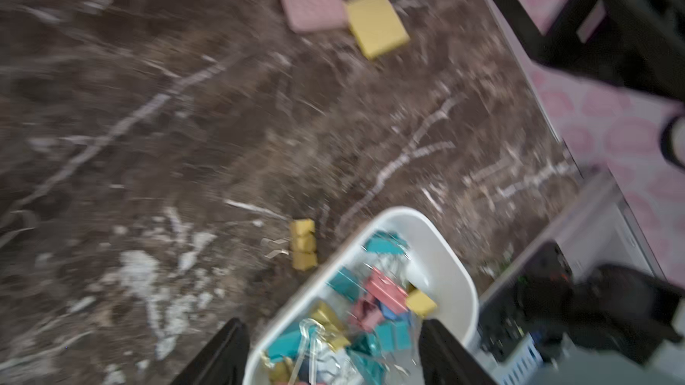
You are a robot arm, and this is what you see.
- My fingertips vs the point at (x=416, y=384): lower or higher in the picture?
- Higher
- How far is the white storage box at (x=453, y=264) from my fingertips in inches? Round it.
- Roughly 10 in
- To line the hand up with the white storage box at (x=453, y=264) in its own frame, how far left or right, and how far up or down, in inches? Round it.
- Right by 5 in, down by 5 in
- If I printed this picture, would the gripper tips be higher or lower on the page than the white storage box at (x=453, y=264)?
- Lower
